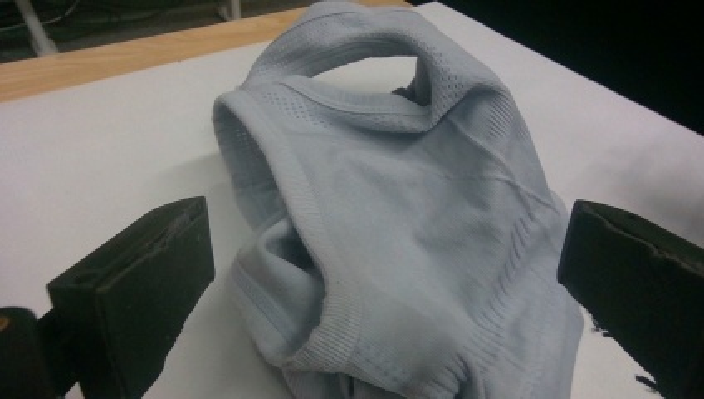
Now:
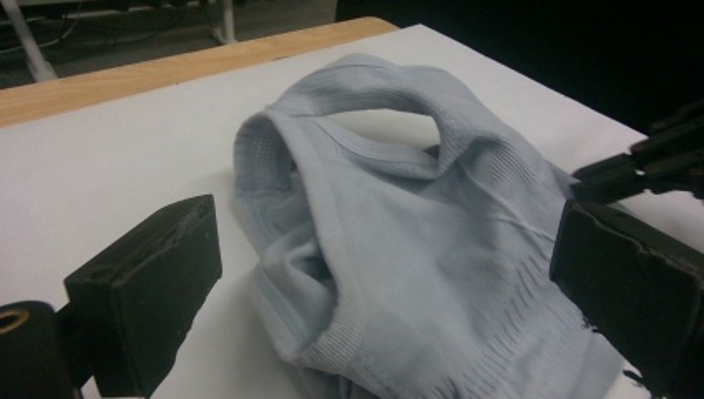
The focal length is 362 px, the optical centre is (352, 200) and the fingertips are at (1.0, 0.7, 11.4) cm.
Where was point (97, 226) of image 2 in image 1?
[91, 212]
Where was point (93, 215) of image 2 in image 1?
[88, 199]
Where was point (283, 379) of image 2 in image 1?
[268, 380]
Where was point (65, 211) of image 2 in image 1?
[59, 195]
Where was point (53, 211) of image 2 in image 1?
[47, 195]
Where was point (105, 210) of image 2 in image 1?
[100, 194]
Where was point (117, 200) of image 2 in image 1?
[112, 183]
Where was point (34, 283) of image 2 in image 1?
[25, 272]
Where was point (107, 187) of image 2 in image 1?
[102, 169]
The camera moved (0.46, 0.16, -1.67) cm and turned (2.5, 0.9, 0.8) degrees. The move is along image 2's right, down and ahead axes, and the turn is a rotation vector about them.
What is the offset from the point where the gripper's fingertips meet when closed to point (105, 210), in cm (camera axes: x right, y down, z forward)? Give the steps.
Same point in image 1: (100, 194)
Lens distortion: small, but the shift is too small to rely on once the turn is undone
Depth ≈ 24.3 cm
Right of the camera = (x − centre x) × depth ÷ focal length = (105 − 352) × 24.3 ÷ 362 = -16.6 cm
Down from the camera = (y − centre y) × depth ÷ focal length = (210 − 200) × 24.3 ÷ 362 = 0.7 cm
Offset = (right, down, depth) − fingertips = (-16.6, 0.7, 24.3) − (1.0, 0.7, 11.4) = (-17.6, 0.0, 12.9) cm
Between the fingers? no
